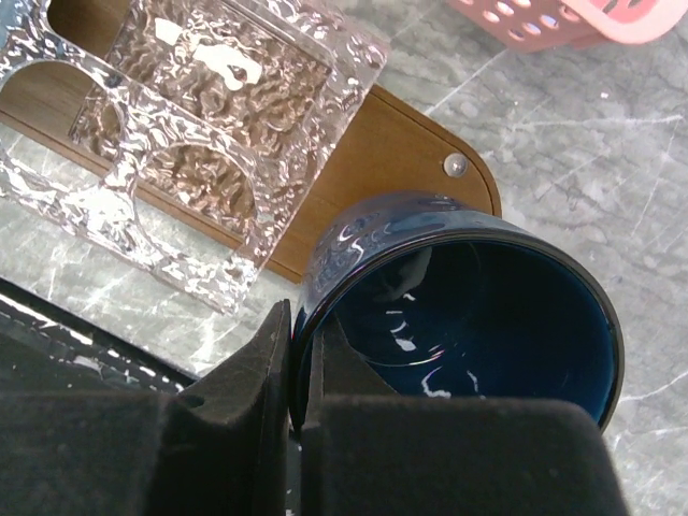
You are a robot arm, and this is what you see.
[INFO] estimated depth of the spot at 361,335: 18.8cm.
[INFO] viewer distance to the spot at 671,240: 27.8cm.
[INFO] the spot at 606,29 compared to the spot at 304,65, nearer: The spot at 606,29.
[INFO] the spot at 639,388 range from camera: 30.1cm.
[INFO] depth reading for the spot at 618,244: 27.5cm.
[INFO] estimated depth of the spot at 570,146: 25.8cm.
